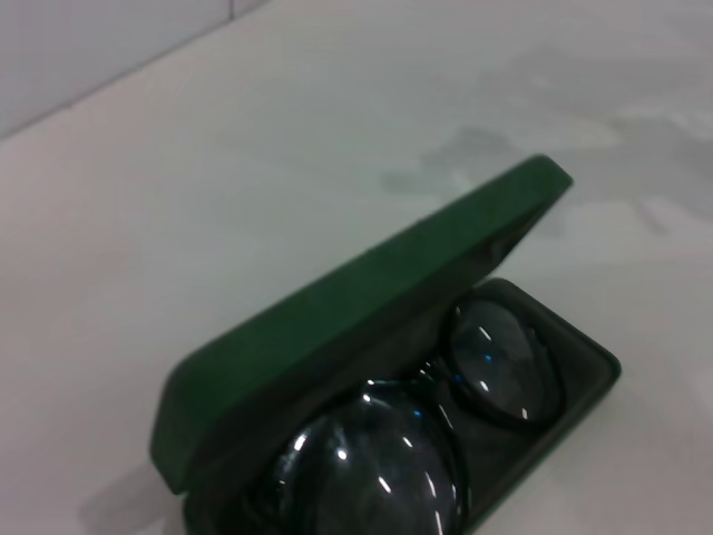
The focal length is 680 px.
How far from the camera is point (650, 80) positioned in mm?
479

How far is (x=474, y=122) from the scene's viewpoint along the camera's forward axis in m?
0.409

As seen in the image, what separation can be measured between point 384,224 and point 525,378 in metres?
0.108

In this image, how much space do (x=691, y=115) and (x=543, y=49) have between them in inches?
4.34

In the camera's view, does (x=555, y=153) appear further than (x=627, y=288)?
Yes

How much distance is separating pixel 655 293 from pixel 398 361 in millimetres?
150

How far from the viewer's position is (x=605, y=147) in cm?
40.8

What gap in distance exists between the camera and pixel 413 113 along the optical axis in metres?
0.407

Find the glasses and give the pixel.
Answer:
[489, 359]

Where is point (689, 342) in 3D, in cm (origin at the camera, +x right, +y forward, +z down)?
(14.9, 30.1, 3.2)

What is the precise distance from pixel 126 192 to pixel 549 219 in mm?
210

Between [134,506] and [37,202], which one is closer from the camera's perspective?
[134,506]

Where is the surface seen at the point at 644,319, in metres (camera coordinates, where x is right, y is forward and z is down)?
(0.133, 0.308, 0.022)

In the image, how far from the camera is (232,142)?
1.183ft

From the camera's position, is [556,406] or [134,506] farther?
[556,406]

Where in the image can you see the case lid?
(368, 302)

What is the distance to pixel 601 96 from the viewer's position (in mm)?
453

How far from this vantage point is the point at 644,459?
254 mm

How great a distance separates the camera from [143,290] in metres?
0.279
